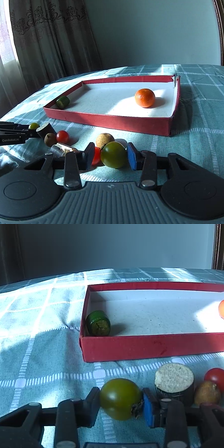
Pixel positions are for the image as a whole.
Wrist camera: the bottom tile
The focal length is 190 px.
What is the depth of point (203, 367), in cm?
20.4
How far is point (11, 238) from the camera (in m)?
0.919
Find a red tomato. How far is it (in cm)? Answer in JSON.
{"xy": [217, 379], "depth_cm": 16.2}
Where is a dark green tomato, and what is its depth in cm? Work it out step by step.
Location: (120, 399)
Endpoints: (107, 414), (131, 381)
Size in the image = √((131 - 107)² + (414 - 381)²) = 41 px
Actual size ≈ 3.1 cm
Depth = focal length · actual size / size in the image = 190 · 3.1 / 41 = 14.4 cm
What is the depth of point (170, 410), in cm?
9.1
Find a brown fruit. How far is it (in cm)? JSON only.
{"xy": [207, 393], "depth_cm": 14.4}
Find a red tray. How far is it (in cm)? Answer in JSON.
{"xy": [178, 347], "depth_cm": 20.8}
